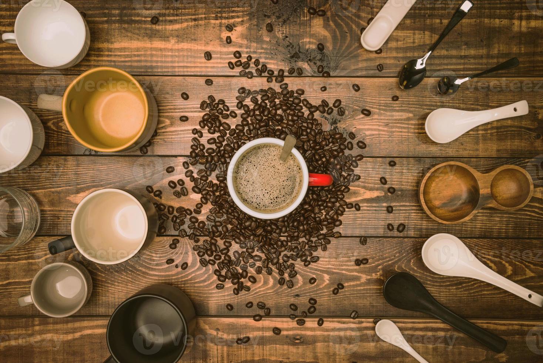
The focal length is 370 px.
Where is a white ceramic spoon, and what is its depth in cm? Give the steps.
Pixel: (467, 120)
Edges: (425, 130), (526, 107)
Size in the image = √((526 − 425)² + (130 − 107)²) = 104 px
Actual size ≈ 12.6 cm
Depth = focal length × actual size / size in the image = 370 × 12.6 / 104 = 44.8 cm
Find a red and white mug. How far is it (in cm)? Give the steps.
Pixel: (304, 184)
Edges: (226, 175), (331, 182)
Size in the image = √((331 − 226)² + (182 − 175)²) = 105 px
Actual size ≈ 11.3 cm
Depth = focal length × actual size / size in the image = 370 × 11.3 / 105 = 39.8 cm
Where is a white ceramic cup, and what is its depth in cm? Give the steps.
Pixel: (110, 226)
Edges: (48, 246), (156, 210)
Size in the image = √((156 − 48)² + (246 − 210)²) = 114 px
Actual size ≈ 13.2 cm
Depth = focal length × actual size / size in the image = 370 × 13.2 / 114 = 42.8 cm
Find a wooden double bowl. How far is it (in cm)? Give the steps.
Pixel: (472, 190)
Edges: (418, 195), (532, 185)
Size in the image = √((532 − 418)² + (195 − 185)²) = 114 px
Actual size ≈ 14.0 cm
Depth = focal length × actual size / size in the image = 370 × 14.0 / 114 = 45.4 cm
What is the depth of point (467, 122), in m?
0.446
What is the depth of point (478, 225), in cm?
46.9
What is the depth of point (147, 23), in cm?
46.6
